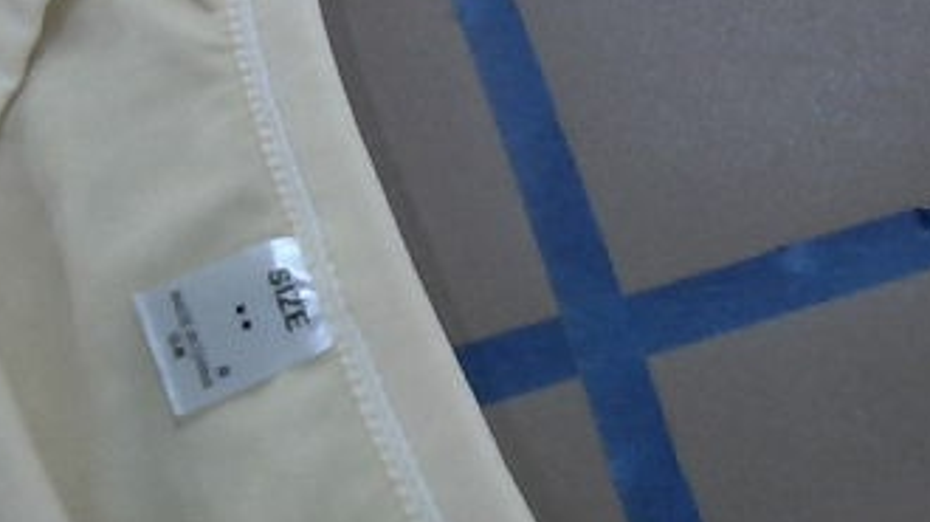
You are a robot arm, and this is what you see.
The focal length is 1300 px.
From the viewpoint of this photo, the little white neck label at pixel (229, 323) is 19.6 centimeters away.
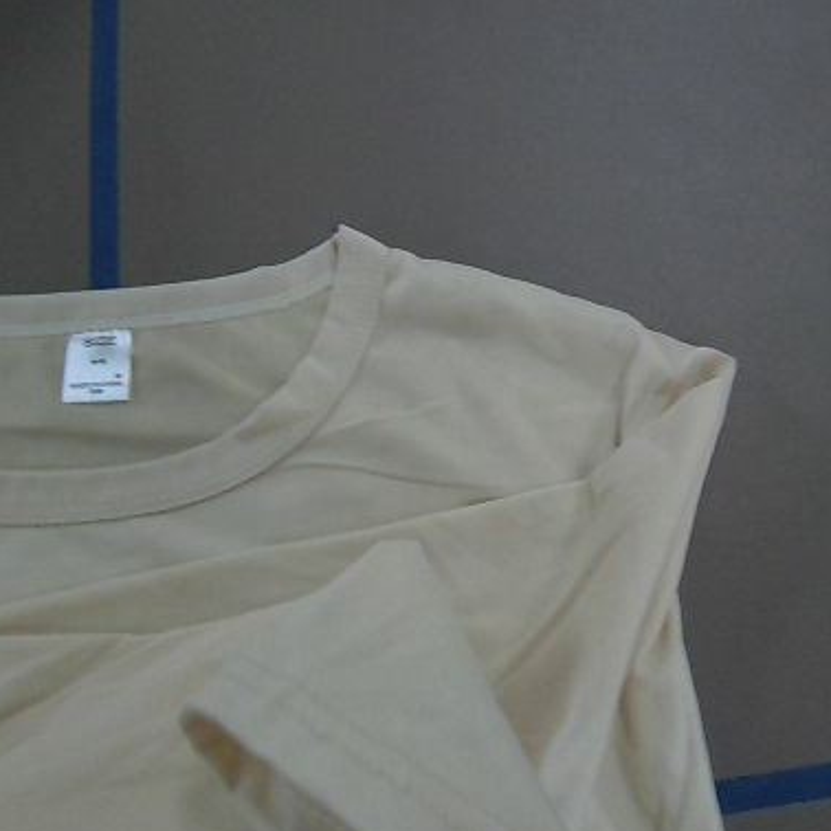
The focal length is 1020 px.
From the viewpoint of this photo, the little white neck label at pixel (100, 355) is 34.4 centimeters away.
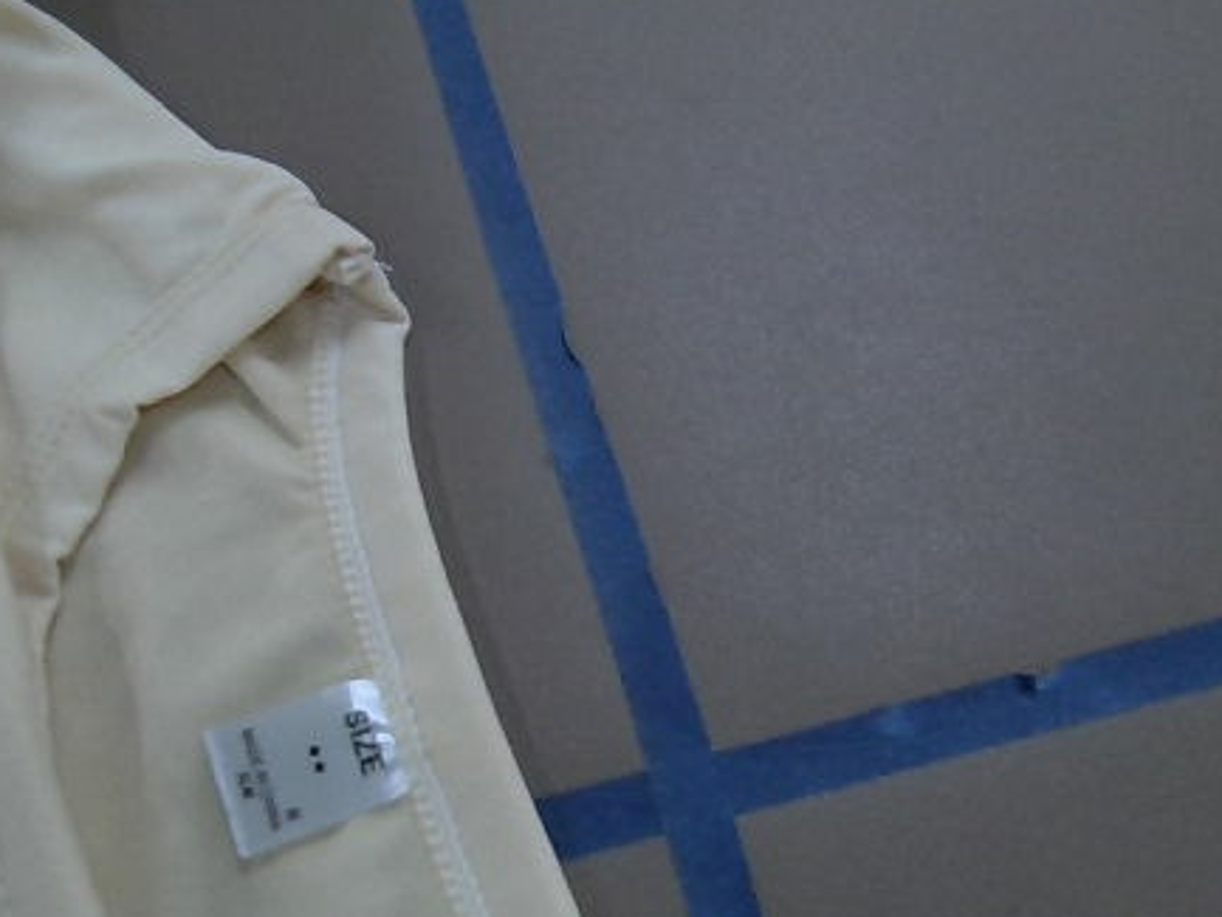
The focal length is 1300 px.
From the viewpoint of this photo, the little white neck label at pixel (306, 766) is 18.8 centimeters away.
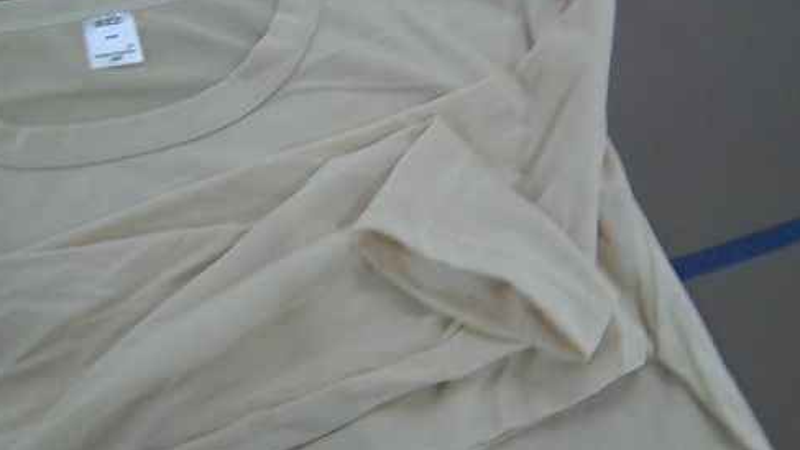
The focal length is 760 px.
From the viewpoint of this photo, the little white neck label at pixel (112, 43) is 31.8 centimeters away.
